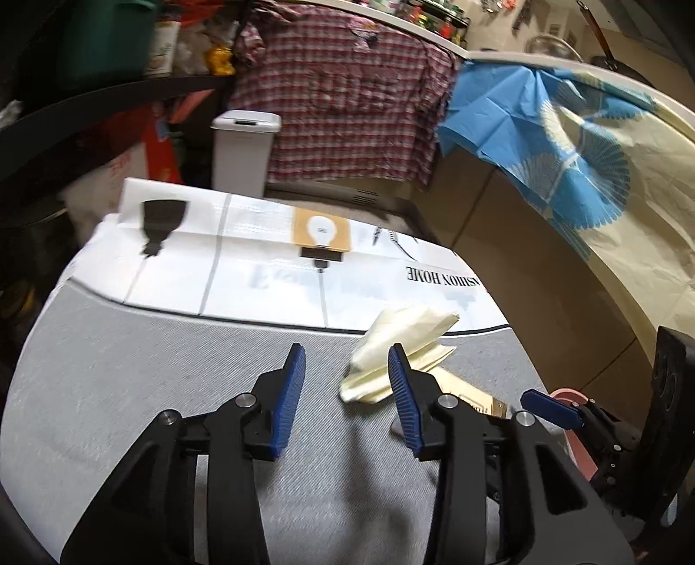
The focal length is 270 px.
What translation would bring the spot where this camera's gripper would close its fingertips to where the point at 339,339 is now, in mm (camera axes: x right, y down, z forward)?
(-6, 8, 68)

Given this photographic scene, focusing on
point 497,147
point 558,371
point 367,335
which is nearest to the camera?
point 367,335

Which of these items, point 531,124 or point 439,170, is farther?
point 439,170

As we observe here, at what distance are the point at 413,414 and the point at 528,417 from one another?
3.8 cm

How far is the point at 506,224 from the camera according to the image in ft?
2.026

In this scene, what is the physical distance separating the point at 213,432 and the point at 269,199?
1012mm

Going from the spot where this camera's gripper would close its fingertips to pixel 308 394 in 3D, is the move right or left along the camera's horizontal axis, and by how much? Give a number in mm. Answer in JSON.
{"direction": "left", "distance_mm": 25}

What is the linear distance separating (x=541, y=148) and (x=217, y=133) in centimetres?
81.9

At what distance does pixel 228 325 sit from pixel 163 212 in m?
0.138

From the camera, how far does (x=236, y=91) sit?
68.2cm

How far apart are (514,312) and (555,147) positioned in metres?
0.410

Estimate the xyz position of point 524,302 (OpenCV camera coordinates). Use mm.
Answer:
(431, 48, 548)

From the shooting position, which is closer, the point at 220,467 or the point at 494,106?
the point at 220,467

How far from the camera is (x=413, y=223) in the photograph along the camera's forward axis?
1168 millimetres

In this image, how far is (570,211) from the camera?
362 millimetres

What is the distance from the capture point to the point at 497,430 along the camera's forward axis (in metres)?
0.062

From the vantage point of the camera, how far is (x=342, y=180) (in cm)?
104.6

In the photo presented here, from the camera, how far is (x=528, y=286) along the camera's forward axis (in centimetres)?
53.9

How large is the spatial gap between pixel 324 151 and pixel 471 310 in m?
0.846

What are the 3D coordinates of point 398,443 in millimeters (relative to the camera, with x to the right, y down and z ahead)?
(33, 103, 147)

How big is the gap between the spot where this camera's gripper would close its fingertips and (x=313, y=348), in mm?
61

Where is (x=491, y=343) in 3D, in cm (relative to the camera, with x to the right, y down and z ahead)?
(14.3, 6.0, 23.4)

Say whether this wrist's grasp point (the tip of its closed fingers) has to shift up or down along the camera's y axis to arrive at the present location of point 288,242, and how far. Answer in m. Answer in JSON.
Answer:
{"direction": "up", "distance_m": 0.072}

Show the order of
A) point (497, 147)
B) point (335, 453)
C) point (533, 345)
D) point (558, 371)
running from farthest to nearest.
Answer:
point (497, 147) → point (533, 345) → point (558, 371) → point (335, 453)

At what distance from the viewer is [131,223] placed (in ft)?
0.648

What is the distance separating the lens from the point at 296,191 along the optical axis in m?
1.028

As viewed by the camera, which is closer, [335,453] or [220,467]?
[220,467]
